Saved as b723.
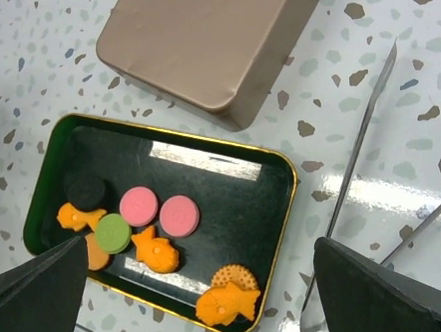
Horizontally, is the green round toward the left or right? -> Left
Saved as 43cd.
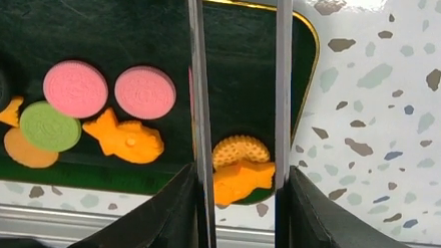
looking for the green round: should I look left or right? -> Left
